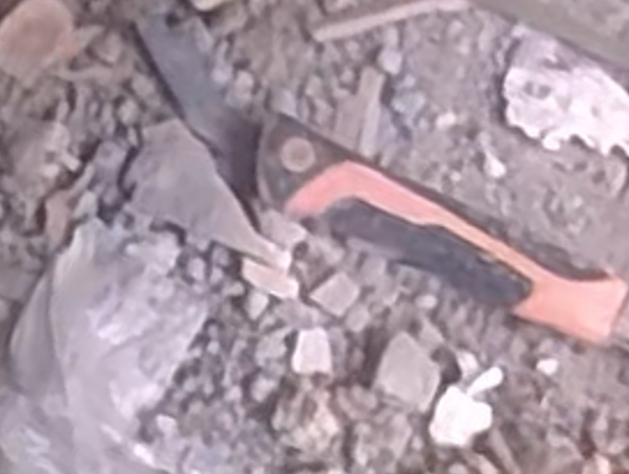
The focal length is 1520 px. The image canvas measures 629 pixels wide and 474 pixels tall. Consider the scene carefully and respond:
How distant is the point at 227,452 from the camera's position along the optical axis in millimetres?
573

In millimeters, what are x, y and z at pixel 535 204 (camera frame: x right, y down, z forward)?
(87, -13, 602)

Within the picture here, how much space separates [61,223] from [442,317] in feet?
0.503

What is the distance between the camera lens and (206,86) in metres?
0.609

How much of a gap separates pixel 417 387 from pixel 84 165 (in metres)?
0.158

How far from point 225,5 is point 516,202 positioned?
5.61 inches

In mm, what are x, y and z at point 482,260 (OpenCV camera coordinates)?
(62, 9, 564)

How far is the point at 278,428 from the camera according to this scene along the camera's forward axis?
0.567 m

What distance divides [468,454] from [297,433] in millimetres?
64

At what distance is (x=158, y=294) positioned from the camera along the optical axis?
58.5cm

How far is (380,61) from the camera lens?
616mm

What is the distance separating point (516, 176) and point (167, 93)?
0.143m

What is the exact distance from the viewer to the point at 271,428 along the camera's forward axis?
1.876ft

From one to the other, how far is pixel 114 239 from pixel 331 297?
87 millimetres

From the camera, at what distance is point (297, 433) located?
56.3cm

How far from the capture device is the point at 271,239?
584 millimetres

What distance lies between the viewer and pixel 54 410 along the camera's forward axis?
555mm

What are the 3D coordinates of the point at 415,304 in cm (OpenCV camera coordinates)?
(3.9, 2.6, 59.1)
